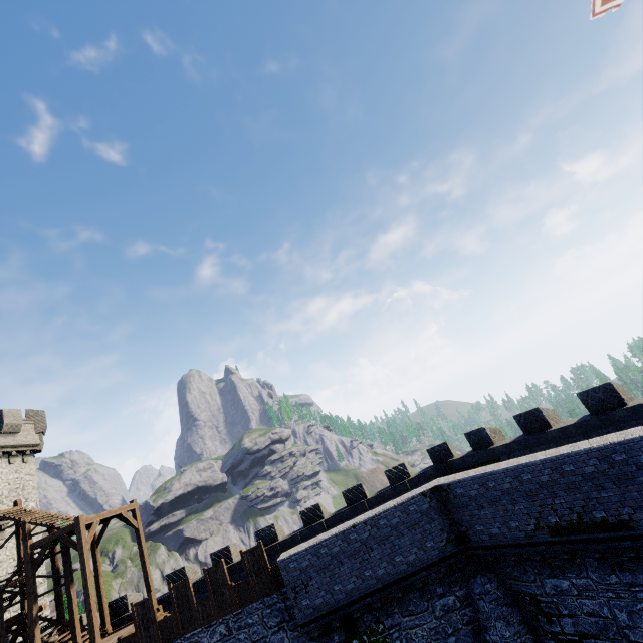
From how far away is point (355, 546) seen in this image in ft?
48.1

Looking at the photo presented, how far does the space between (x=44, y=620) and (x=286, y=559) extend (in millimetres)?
15985

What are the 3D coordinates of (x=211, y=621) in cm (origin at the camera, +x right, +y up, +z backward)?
(-515, -1405, -1506)

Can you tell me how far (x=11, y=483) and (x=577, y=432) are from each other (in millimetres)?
35711

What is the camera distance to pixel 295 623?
14555 mm

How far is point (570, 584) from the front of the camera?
38.0ft

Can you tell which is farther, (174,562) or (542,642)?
(174,562)

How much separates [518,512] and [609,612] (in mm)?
3610

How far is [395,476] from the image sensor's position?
62.8ft

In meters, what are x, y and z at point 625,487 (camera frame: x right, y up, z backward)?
(9.30, -5.09, -9.84)

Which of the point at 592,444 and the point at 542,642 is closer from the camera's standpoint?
the point at 592,444

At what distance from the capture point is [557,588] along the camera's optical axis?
1191 cm

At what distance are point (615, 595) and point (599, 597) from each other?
1.79 ft

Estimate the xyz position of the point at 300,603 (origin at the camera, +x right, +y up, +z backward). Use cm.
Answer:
(-92, -1259, -1436)

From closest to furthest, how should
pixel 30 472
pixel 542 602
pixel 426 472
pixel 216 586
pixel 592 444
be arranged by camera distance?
pixel 592 444 < pixel 542 602 < pixel 216 586 < pixel 426 472 < pixel 30 472

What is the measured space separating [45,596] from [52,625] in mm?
6291

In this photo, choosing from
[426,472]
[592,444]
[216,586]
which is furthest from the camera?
[426,472]

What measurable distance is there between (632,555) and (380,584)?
30.2 ft

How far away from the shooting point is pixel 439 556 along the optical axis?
1401 centimetres

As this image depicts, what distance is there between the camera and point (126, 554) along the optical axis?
3061 inches

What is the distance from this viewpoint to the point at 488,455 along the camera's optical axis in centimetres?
1683

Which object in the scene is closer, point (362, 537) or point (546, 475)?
point (546, 475)

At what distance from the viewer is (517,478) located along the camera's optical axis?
39.8 feet
